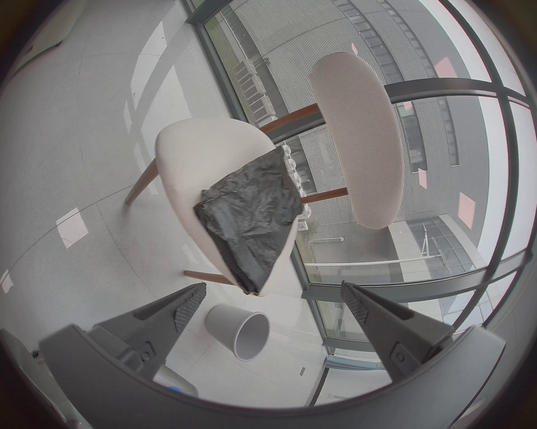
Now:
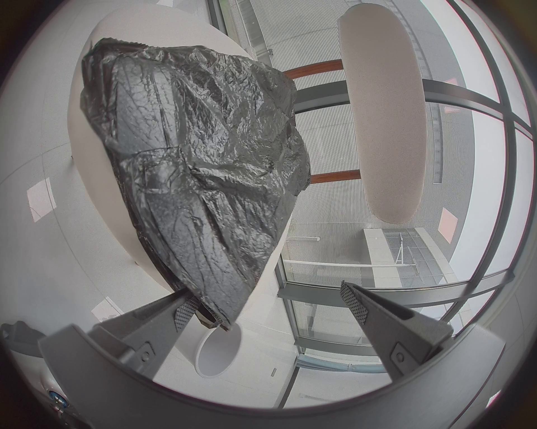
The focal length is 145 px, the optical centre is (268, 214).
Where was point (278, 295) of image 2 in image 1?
[302, 296]
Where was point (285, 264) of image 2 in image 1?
[308, 267]
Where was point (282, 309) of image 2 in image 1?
[308, 310]
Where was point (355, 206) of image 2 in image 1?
hidden
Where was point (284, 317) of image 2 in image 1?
[310, 316]
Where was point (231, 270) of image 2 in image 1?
[256, 267]
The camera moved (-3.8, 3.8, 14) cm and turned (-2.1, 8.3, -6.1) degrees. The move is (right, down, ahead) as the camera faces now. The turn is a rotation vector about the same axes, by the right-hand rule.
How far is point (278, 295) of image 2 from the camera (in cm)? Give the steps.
Match in image 1: (302, 296)
Lens distortion: too large to triangulate
Depth by eye ≈ 125.6 cm
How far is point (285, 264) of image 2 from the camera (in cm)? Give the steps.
Match in image 1: (308, 267)
Lens distortion: small
Without the rotation = (308, 267) rotated by (2.1, -8.3, 6.1) degrees = (281, 262)
Shift in x = 281 − 285 = -4 px, too small to triangulate
Depth by eye ≈ 122.0 cm
